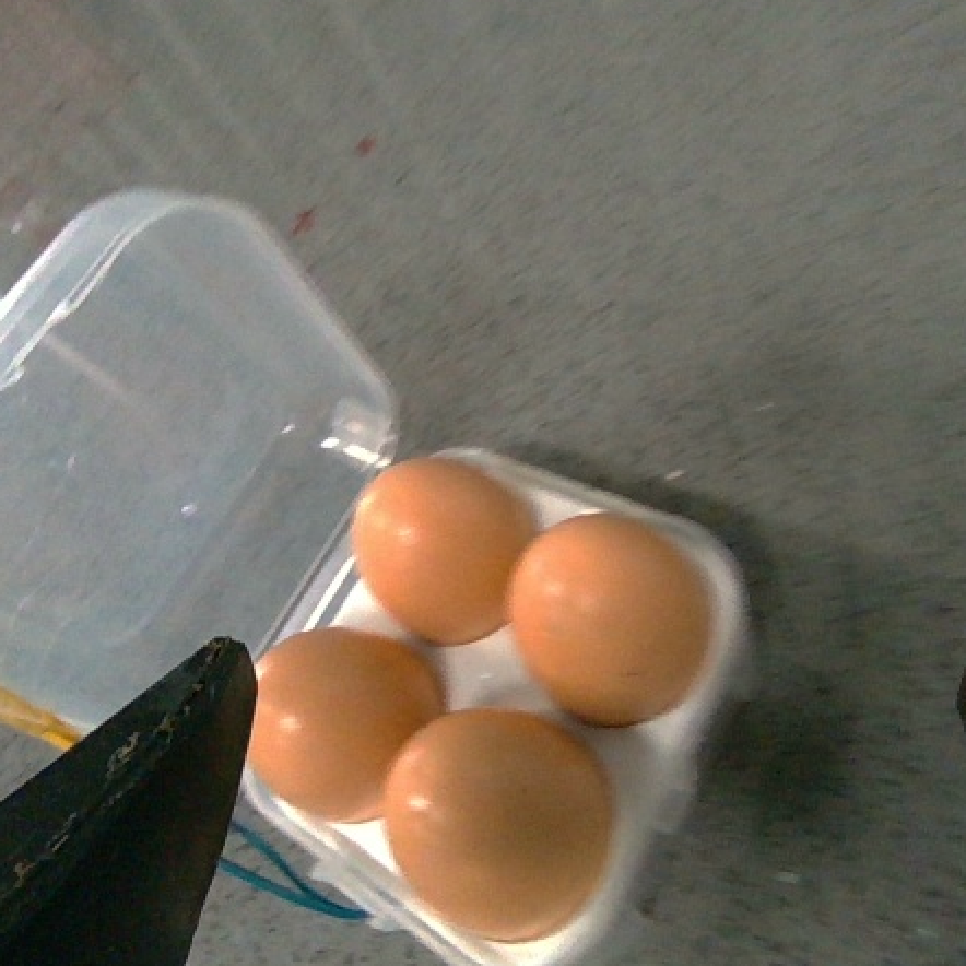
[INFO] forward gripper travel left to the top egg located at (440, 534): 86 mm
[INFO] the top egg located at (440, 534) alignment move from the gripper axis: Left 26 mm, then down 41 mm
